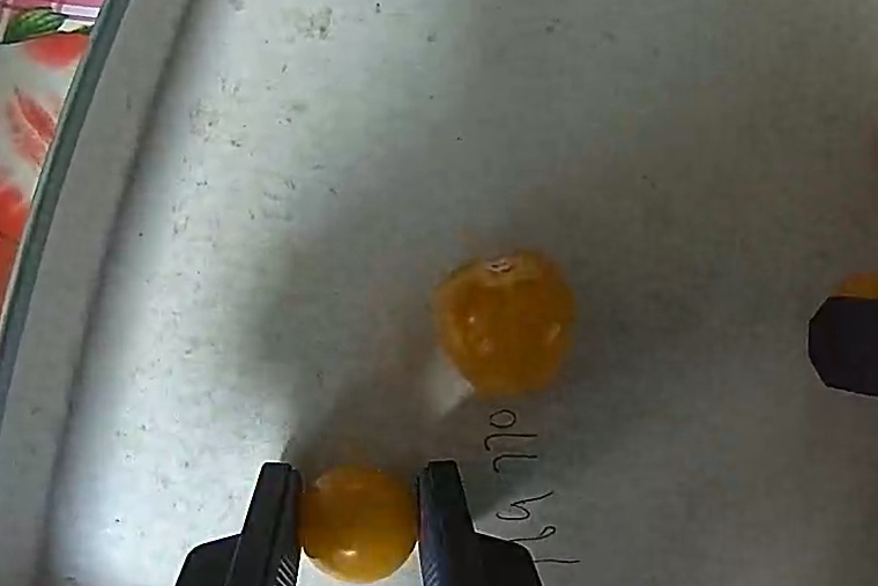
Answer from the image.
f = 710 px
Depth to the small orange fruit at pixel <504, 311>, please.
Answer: 115 mm
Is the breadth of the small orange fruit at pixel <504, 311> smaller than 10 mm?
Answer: No
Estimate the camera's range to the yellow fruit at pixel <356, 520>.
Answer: 114 mm
